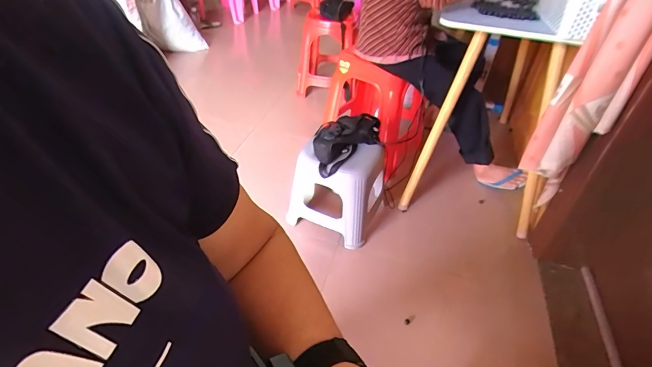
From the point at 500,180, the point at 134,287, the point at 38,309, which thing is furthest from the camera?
the point at 500,180

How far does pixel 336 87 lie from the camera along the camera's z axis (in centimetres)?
166.1

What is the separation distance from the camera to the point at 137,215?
0.178 metres

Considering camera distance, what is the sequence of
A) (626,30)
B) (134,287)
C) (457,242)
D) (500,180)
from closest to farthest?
1. (134,287)
2. (626,30)
3. (457,242)
4. (500,180)

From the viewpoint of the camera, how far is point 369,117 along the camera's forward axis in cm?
132.8

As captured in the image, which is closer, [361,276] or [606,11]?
[606,11]

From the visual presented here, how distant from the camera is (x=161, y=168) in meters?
0.196

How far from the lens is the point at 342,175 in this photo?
47.84 inches

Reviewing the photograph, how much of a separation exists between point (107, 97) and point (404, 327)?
1133 mm

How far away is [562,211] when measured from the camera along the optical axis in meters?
1.259

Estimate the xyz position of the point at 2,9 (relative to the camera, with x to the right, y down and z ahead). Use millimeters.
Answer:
(-133, -72, 152)

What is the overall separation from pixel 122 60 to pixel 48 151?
0.207ft

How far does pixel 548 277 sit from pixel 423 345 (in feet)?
1.804

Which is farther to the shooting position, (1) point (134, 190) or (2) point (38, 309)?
(1) point (134, 190)

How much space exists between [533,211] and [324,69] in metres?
1.577

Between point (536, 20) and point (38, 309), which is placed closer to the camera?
point (38, 309)

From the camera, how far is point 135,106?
18.9 centimetres

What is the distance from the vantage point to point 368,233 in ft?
4.669

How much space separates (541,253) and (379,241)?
0.639 m

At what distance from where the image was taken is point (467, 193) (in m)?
1.692

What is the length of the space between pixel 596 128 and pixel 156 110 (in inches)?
44.73

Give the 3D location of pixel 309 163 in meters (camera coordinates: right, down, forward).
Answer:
(-0.054, -0.069, 1.247)

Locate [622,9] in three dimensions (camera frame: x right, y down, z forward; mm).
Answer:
(639, -375, 795)
